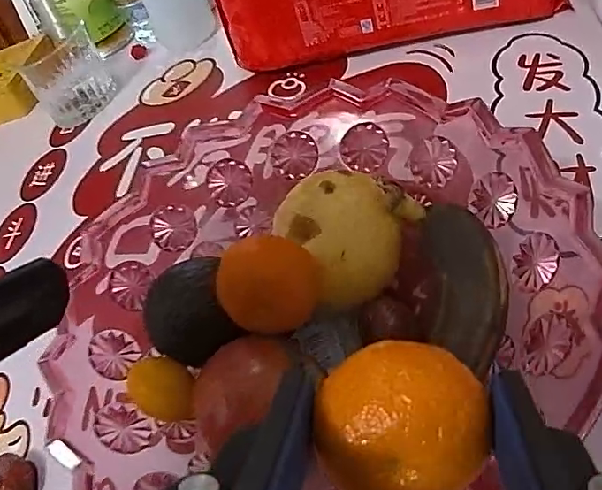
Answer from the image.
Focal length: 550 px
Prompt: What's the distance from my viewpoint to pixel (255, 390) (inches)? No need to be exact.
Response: 9 in

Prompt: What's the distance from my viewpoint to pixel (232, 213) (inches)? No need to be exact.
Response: 13 in

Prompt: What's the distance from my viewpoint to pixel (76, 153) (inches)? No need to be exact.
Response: 19 in

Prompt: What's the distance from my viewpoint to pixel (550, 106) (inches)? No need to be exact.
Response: 14 in

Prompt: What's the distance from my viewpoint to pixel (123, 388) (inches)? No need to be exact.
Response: 10 in

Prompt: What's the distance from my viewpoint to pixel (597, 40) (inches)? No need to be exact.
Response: 15 in

